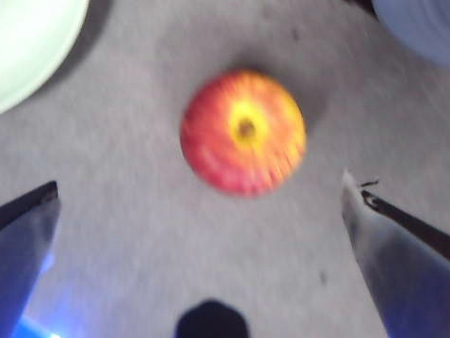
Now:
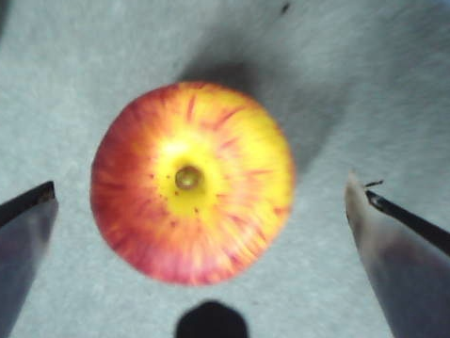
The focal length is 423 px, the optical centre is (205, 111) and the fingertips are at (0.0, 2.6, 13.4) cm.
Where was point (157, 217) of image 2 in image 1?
[229, 150]
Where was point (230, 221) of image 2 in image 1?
[271, 153]
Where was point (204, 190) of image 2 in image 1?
[256, 136]
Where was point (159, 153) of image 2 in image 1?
[233, 112]
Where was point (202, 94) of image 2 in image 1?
[258, 80]
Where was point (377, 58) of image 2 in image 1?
[350, 74]
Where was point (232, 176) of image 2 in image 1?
[274, 128]
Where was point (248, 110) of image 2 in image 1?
[283, 92]
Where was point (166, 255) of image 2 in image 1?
[233, 172]
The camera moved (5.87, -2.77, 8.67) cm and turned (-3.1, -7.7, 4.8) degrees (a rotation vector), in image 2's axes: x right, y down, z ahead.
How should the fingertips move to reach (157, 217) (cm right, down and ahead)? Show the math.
Same point in image 1: (229, 150)
Lens distortion: small
Without the rotation = (229, 150) rotated by (3.1, 7.7, -4.8) degrees = (289, 123)
Disparity in x = 289 − 157 = 132 px
Pixels from centre = 289 − 205 = 84 px
Depth = (focal length × move right − pixels from centre × move ahead) / disparity = (423 × 5.87 − 84 × 8.67) / 132 = (2483.01 − 728.28) / 132 = 1754.73 / 132 = 13.3 cm
Right of the camera = (x − centre x) × depth / focal length = (157 − 205) × 13.3 / 423 = -1.5 cm
Down from the camera = (y − centre y) × depth / focal length = (217 − 111) × 13.3 / 423 = 3.3 cm
From the fingertips = (right, down, depth) − fingertips = (-1.5, 3.3, 13.3) − (0.0, 2.6, 13.4) = (-1.5, 0.7, -0.1) cm
Between the fingers? yes
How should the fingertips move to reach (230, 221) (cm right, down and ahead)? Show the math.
Same point in image 1: (271, 153)
Lens distortion: small
Without the rotation = (271, 153) rotated by (3.1, 7.7, -4.8) degrees = (333, 123)
Disparity in x = 333 − 230 = 103 px
Pixels from centre = 333 − 205 = 128 px
Depth = (focal length × move right − pixels from centre × move ahead) / disparity = (423 × 5.87 − 128 × 8.67) / 103 = (2483.01 − 1109.76) / 103 = 1373.25 / 103 = 13.3 cm
Right of the camera = (x − centre x) × depth / focal length = (230 − 205) × 13.3 / 423 = 0.8 cm
Down from the camera = (y − centre y) × depth / focal length = (221 − 111) × 13.3 / 423 = 3.5 cm
From the fingertips = (right, down, depth) − fingertips = (0.8, 3.5, 13.3) − (0.0, 2.6, 13.4) = (0.8, 0.9, -0.1) cm
Between the fingers? yes
